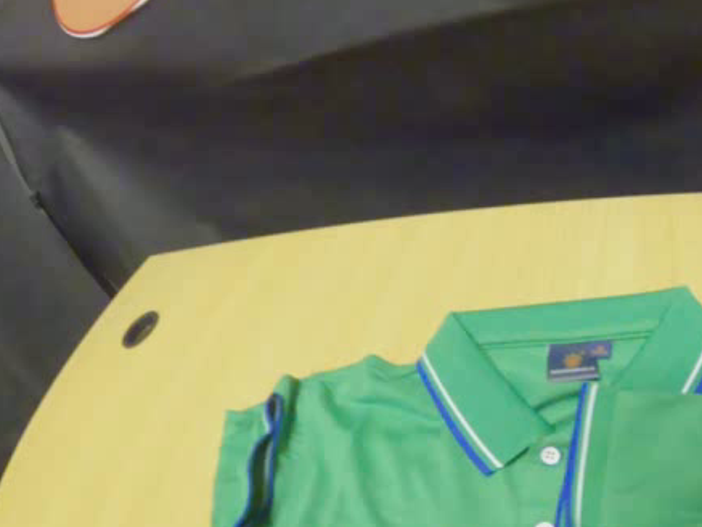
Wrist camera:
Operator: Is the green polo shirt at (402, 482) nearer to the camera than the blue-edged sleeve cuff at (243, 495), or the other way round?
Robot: the green polo shirt
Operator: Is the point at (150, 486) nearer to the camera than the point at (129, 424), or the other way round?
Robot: the point at (150, 486)
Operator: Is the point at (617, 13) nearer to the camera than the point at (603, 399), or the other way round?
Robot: the point at (603, 399)
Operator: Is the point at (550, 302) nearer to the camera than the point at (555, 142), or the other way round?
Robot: the point at (550, 302)
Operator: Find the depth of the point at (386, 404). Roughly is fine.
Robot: about 286 millimeters
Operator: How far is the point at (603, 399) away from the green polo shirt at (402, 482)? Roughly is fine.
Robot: about 114 millimeters
